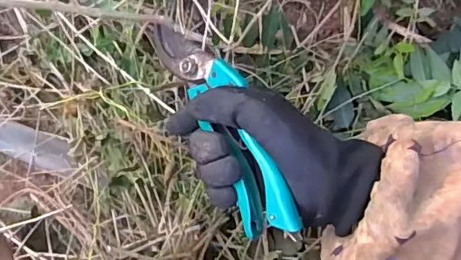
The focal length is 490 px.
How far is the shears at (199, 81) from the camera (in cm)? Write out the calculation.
Edges: (156, 24), (259, 236)
True size parallel to the image plane ≈ 17.0 cm
Apparent size = √((259 − 156)² + (236 − 24)²) = 236 px
Depth = focal length × true size / apparent size = 490 × 17.0 / 236 = 35.3 cm
